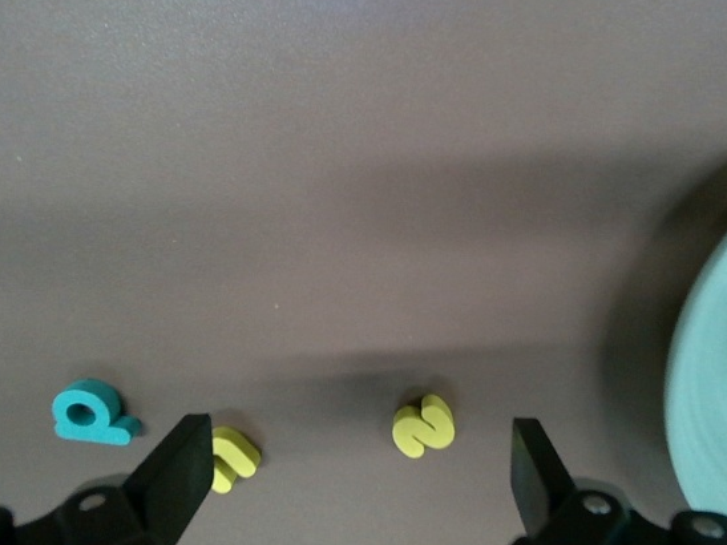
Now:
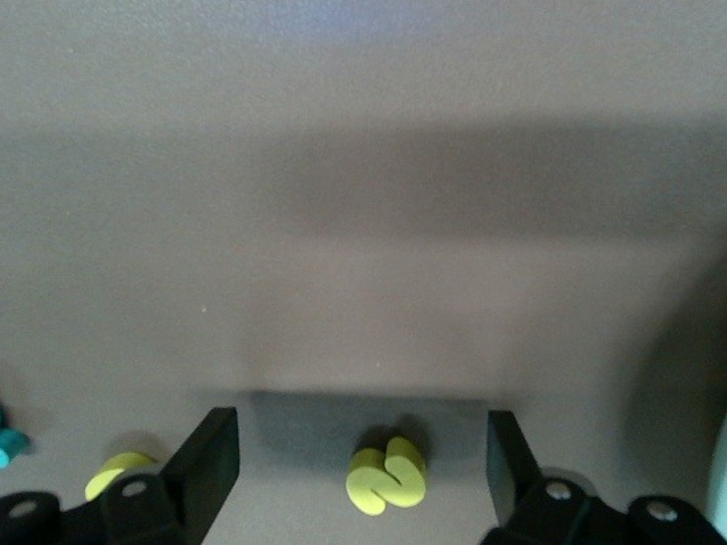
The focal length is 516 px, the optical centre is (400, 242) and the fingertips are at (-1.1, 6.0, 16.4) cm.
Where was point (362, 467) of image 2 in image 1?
[403, 418]
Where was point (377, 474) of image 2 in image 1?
[416, 423]
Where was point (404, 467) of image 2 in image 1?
[437, 414]
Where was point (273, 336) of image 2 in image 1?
[330, 322]
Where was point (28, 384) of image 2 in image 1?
[141, 379]
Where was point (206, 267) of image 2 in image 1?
[277, 274]
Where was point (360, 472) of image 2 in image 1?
[403, 423]
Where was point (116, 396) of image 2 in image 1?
[210, 382]
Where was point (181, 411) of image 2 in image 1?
[262, 388]
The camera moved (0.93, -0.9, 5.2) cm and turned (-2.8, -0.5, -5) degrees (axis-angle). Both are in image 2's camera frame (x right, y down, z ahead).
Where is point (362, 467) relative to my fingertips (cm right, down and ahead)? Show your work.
Match in image 1: (403, 418)
Lens distortion: small
With the camera's turn undone = (403, 418) rotated by (2.8, 0.5, 5) degrees = (393, 390)
Parallax in y = 390 − 467 = -77 px
Pixels from centre = 390 − 242 = 148 px
Depth = (focal length × move down − pixels from centre × move ahead) / parallax = (516 × (-0.9) − 148 × 5.2) / (-77) = (-464.4 − 769.6) / (-77) = -1234 / (-77) = 16.0 cm
Right of the camera = (x − centre x) × depth / focal length = (362 − 400) × 16.0 / 516 = -1.2 cm
Down from the camera = (y − centre y) × depth / focal length = (467 − 242) × 16.0 / 516 = 7.0 cm
From the fingertips = (right, down, depth) − fingertips = (-1.2, 7.0, 16.0) − (-1.1, 6.0, 16.4) = (-0.1, 1.0, -0.4) cm
Would the fingertips close on that exact spot? yes
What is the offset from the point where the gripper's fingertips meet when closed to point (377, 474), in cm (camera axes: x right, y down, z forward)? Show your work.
Match in image 1: (416, 423)
Lens distortion: small
With the camera's turn undone = (416, 423) rotated by (2.8, 0.5, 5) degrees = (406, 396)
Parallax in y = 396 − 474 = -78 px
Pixels from centre = 396 − 242 = 154 px
Depth = (focal length × move down − pixels from centre × move ahead) / parallax = (516 × (-0.9) − 154 × 5.2) / (-78) = (-464.4 − 800.8) / (-78) = -1265.2 / (-78) = 16.2 cm
Right of the camera = (x − centre x) × depth / focal length = (377 − 400) × 16.2 / 516 = -0.7 cm
Down from the camera = (y − centre y) × depth / focal length = (474 − 242) × 16.2 / 516 = 7.3 cm
From the fingertips = (right, down, depth) − fingertips = (-0.7, 7.3, 16.2) − (-1.1, 6.0, 16.4) = (0.4, 1.3, -0.2) cm
Would the fingertips close on that exact spot? maybe
